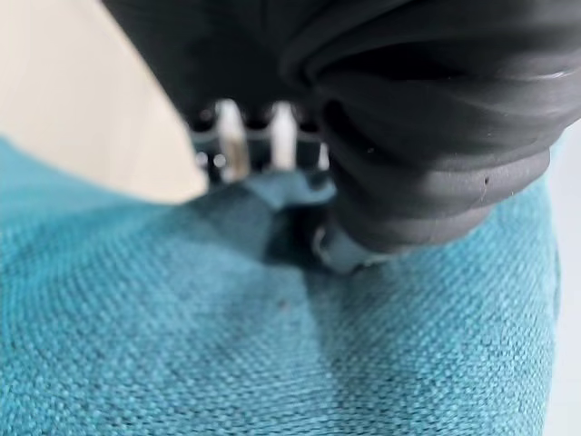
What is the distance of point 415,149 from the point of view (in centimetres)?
6.1

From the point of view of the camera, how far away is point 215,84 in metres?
0.090

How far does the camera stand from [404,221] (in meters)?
0.069

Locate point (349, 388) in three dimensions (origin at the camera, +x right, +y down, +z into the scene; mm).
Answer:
(12, 36, 67)

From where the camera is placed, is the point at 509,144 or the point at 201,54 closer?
the point at 509,144

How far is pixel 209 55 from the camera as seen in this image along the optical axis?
7.9 centimetres

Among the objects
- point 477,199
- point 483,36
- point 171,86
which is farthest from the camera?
point 171,86

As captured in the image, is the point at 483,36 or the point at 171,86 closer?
the point at 483,36

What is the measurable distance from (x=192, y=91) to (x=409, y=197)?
0.075 metres

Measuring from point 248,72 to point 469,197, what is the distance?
0.070m

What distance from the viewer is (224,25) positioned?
0.227 feet

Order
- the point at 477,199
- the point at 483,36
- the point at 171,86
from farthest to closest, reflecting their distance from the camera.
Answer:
1. the point at 171,86
2. the point at 477,199
3. the point at 483,36

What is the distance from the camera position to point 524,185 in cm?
6.8

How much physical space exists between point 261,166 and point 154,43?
2.56 inches

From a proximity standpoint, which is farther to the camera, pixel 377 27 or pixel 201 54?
pixel 201 54

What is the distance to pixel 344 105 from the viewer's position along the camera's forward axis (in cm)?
7.0

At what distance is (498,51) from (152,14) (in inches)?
2.92

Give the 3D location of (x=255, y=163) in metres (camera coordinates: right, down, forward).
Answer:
(-0.019, -0.033, 0.133)

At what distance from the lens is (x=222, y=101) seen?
9.9cm

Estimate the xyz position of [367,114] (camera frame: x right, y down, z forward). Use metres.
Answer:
(0.016, -0.027, 0.064)

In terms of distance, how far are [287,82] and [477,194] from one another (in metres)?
0.054

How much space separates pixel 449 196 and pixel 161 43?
0.083m

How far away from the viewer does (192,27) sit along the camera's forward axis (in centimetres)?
7.0
